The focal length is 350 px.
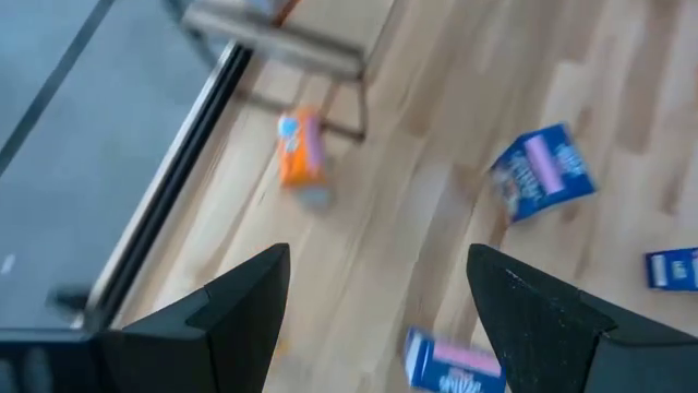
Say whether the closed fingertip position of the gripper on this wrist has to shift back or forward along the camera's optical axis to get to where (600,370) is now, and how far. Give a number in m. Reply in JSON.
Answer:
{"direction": "back", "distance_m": 0.052}

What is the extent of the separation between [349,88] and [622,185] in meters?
0.370

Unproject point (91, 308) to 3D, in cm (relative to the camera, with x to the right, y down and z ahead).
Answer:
(-31.3, 13.1, 41.9)

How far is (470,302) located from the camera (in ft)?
1.358

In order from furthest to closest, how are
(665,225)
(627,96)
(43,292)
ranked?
1. (43,292)
2. (627,96)
3. (665,225)

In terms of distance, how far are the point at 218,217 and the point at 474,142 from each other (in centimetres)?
34.8

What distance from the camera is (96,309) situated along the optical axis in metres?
0.420

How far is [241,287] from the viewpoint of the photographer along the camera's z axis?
75 millimetres

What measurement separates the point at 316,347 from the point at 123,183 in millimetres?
1309

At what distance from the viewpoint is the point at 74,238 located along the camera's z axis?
1.340 metres

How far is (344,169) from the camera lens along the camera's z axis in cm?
46.4

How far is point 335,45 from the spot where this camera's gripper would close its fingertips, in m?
0.245

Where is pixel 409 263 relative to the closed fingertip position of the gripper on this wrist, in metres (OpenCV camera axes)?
(0.060, 0.059, 0.320)

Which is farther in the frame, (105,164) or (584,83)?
(105,164)

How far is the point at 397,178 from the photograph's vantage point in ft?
1.496

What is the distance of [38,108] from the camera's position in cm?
148.7

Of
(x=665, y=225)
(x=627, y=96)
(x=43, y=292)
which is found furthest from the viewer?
(x=43, y=292)

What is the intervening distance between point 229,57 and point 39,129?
4.893 feet

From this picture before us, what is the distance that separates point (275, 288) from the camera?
0.089 metres

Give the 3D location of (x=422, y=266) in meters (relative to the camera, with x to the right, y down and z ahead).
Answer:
(0.086, 0.081, 0.427)

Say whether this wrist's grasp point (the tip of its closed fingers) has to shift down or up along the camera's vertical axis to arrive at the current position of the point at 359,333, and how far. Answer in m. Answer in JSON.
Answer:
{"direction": "down", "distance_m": 0.138}

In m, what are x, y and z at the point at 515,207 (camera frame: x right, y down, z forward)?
(0.181, 0.009, 0.389)

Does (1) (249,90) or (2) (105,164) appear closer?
(1) (249,90)

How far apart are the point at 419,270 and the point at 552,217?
0.176 m

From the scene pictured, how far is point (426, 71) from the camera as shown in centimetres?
49.1

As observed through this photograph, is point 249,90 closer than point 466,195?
No

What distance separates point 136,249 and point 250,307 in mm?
448
